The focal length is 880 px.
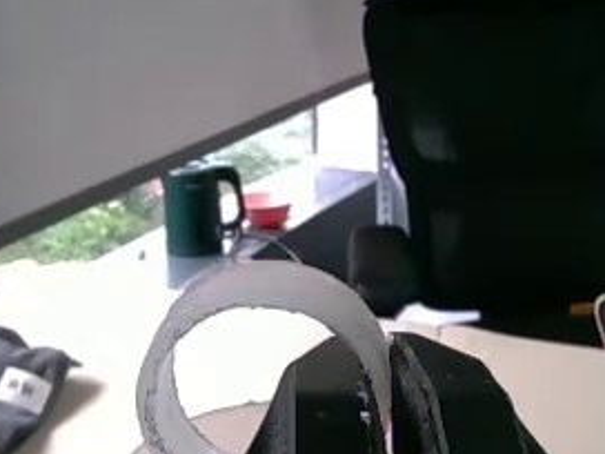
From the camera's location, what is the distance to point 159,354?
99 mm

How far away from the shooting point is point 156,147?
1.246 metres

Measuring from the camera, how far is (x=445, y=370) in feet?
0.277

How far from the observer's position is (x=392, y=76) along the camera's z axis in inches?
50.91

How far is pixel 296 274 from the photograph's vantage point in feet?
0.302

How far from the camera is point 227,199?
1.552m

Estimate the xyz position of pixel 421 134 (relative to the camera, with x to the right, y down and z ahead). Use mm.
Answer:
(173, -133, 1299)

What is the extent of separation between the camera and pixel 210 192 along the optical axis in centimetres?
149.3

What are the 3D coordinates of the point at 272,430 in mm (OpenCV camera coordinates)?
(-3, 18, 78)

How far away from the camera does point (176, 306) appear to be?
0.315 feet

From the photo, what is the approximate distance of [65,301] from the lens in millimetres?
713

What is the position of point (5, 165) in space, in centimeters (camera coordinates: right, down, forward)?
(-33.8, -6.9, 100.4)
